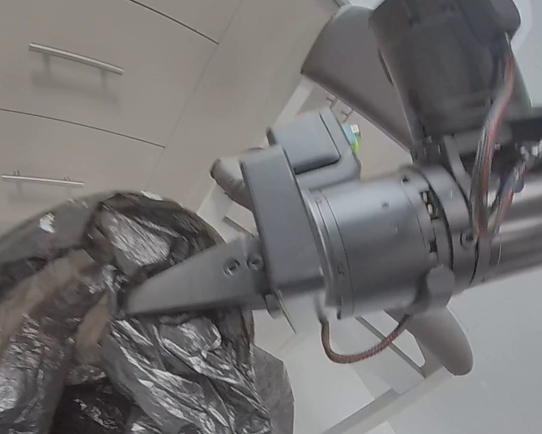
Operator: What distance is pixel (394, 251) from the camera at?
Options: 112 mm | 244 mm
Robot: 112 mm
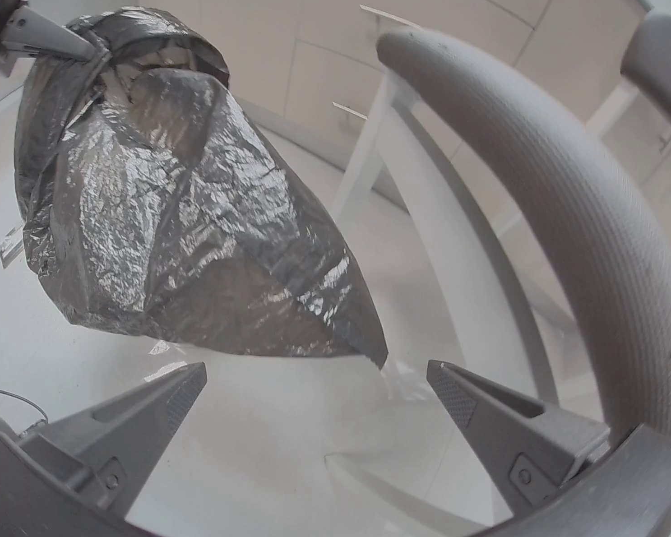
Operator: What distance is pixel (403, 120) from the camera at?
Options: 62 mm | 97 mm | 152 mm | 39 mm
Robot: 152 mm
